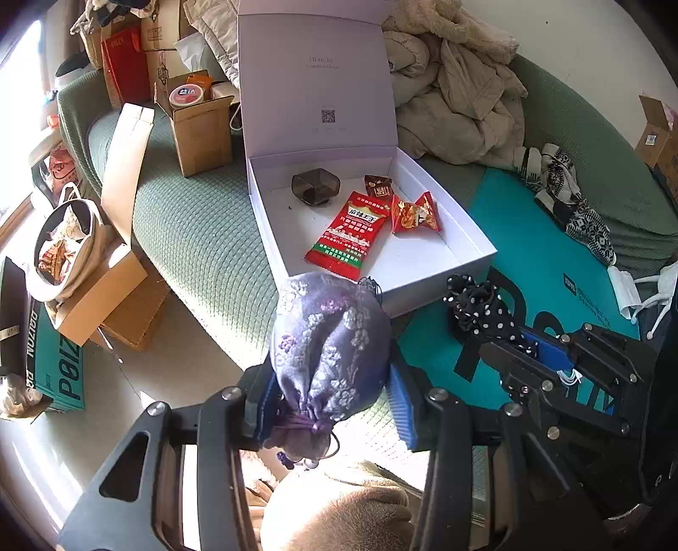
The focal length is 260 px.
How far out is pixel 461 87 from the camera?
0.376 metres

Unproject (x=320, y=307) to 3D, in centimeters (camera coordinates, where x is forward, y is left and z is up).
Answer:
(9.2, 0.5, -1.2)

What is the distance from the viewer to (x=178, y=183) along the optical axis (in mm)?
335

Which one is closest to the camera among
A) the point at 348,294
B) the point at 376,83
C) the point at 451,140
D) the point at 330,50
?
the point at 348,294

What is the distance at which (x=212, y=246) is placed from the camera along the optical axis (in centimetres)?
28.8

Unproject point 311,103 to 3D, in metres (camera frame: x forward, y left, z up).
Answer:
(0.293, 0.032, 0.227)

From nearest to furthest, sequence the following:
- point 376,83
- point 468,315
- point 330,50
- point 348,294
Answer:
point 348,294 < point 468,315 < point 330,50 < point 376,83

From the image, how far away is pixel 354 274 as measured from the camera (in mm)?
271

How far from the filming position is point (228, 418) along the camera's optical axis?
0.207ft

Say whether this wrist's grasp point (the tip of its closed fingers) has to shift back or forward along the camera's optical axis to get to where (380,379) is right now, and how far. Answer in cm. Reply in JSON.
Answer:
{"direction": "back", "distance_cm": 3.5}

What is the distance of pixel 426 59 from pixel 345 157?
0.291 metres

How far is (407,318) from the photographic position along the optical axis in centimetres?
25.5

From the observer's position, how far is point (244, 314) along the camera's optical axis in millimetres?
271

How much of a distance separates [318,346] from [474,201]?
0.440 m

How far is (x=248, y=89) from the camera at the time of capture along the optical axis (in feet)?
0.837

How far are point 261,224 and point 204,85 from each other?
0.337m

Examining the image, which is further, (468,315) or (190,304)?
(190,304)

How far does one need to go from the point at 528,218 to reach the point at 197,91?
649 millimetres

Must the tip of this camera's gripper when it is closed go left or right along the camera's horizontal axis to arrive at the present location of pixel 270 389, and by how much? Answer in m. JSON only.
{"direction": "left", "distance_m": 0.022}

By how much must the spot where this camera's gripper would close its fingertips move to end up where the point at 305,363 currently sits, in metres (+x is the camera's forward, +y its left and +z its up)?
(-0.043, 0.010, 0.003)

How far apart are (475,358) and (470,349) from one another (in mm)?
12

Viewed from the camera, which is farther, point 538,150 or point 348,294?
point 538,150

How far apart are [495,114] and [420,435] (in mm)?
679

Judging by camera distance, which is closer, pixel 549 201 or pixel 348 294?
pixel 348 294

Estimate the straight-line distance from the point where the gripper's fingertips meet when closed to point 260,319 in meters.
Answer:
0.154

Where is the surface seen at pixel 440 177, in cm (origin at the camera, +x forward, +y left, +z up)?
(44.2, -19.8, 18.1)

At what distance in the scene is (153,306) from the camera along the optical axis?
47.1 centimetres
